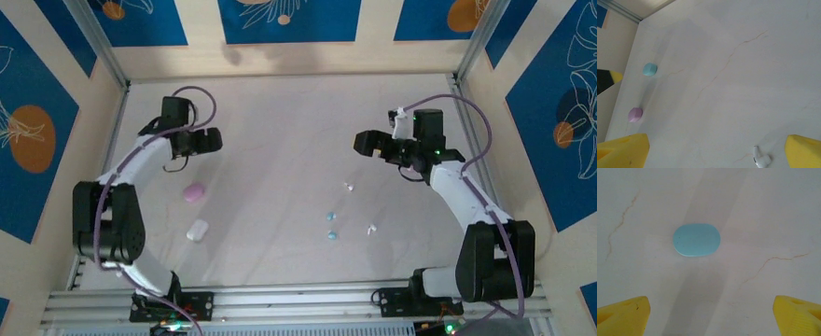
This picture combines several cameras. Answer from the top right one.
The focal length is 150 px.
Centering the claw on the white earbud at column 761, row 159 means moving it 6.8 centimetres right and 12.0 centimetres down.
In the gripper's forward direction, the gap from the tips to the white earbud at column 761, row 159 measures 7.9 centimetres.
